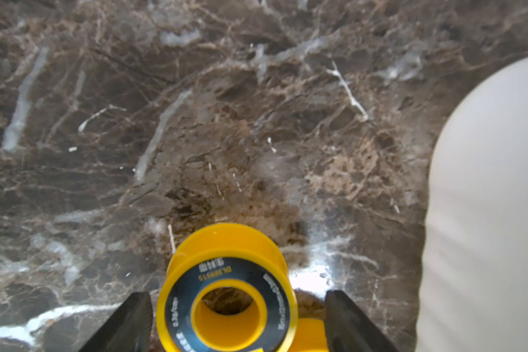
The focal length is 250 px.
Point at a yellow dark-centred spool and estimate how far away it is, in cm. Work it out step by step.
Pixel: (225, 348)
Edge pixels: (162, 288), (297, 319)
Apparent span = √((297 − 162)² + (319 − 288)²) = 139 px
Actual span ≈ 5.4 cm
Distance from the camera = focal length × actual span / apparent span = 250 × 5.4 / 139 = 9.7 cm
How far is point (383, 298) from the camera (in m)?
0.115
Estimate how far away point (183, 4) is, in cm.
9.3
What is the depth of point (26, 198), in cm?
10.4
